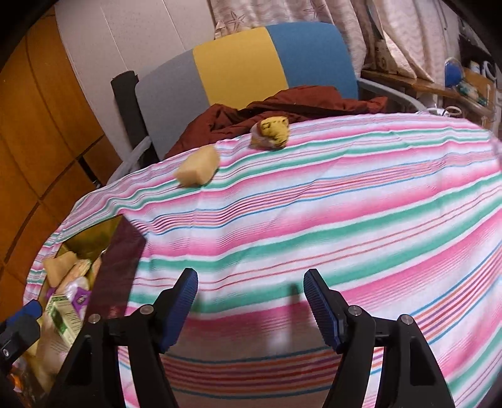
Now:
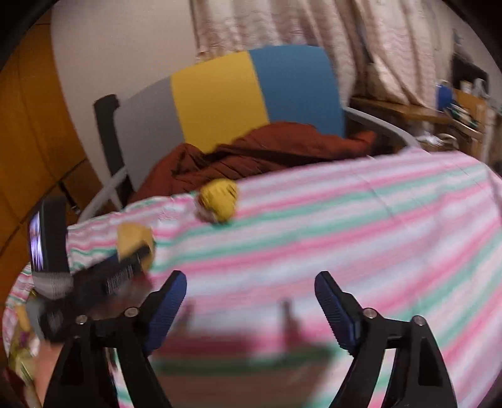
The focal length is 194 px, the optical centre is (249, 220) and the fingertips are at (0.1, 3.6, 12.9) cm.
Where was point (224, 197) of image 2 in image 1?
[281, 126]
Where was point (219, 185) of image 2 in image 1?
[275, 118]
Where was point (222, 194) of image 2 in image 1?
[280, 124]
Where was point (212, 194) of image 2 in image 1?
[272, 124]
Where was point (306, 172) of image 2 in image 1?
[336, 119]
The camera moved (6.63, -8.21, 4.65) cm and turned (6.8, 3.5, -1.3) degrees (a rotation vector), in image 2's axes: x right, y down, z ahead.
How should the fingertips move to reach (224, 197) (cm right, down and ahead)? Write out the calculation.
Same point in image 1: (281, 126)
Lens distortion: too large to triangulate
Estimated depth ≈ 24.5 cm
Right of the camera = (x − centre x) × depth / focal length = (224 − 249) × 24.5 / 194 = -3.2 cm
Down from the camera = (y − centre y) × depth / focal length = (197 − 220) × 24.5 / 194 = -2.9 cm
Offset = (right, down, depth) − fingertips = (-3.2, -2.9, 24.5) − (0.1, 3.6, 12.9) = (-3.3, -6.5, 11.6) cm
Between the fingers? no
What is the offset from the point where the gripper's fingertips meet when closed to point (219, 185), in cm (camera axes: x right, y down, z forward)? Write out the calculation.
Same point in image 1: (275, 118)
Lens distortion: too large to triangulate
Estimated depth ≈ 25.0 cm
Right of the camera ≈ -4.0 cm
Down from the camera ≈ -4.6 cm
Offset = (right, down, depth) − fingertips = (-4.0, -4.6, 25.0) − (0.1, 3.6, 12.9) = (-4.1, -8.2, 12.1) cm
Between the fingers? no
